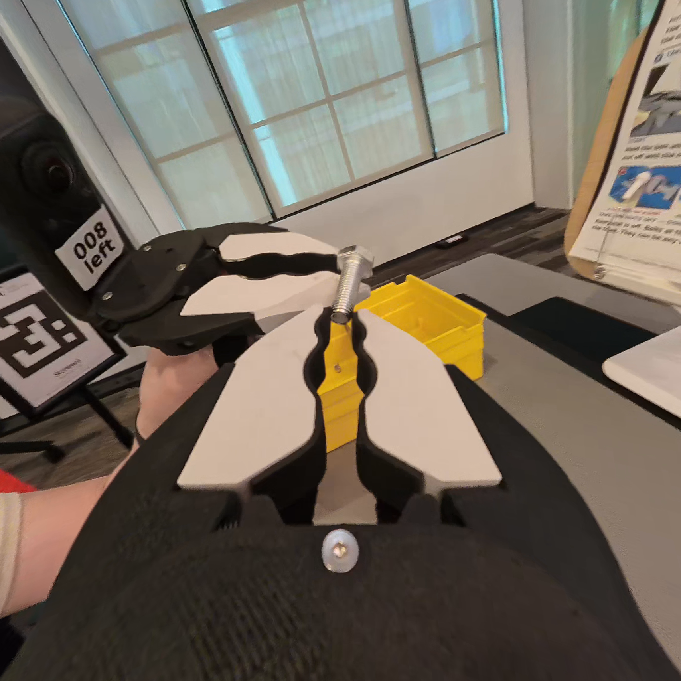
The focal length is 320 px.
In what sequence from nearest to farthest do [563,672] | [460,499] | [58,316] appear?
[563,672]
[460,499]
[58,316]

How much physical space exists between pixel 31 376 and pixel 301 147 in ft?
8.187

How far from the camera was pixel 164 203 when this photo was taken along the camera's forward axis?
2.508 metres

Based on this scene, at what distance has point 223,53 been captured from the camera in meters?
2.218

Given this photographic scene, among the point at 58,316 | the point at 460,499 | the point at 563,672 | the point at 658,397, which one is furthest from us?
the point at 58,316

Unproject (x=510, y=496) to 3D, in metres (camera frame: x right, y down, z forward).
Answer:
(0.033, 0.030, 0.063)

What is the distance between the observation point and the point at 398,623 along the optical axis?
4.5 centimetres

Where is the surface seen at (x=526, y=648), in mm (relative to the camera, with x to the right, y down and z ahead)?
(24, 39, 42)

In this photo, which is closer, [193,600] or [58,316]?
[193,600]

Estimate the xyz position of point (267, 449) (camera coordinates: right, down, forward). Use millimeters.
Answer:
(-16, 24, 72)

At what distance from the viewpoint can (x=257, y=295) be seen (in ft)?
0.507

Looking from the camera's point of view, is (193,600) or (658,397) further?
(658,397)

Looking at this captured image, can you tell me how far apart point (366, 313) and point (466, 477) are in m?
0.069

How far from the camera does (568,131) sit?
251.3 cm

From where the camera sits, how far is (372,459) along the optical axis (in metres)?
0.072

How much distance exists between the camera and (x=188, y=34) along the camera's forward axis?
213.8 centimetres

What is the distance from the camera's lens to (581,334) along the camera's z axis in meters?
0.453

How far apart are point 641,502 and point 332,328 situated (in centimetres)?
42.7

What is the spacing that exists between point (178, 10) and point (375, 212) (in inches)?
75.43

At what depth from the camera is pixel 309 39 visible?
228.3cm

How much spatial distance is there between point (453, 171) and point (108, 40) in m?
2.726

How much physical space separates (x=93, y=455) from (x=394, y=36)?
3.628 metres

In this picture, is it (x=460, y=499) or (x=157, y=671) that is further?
(x=460, y=499)
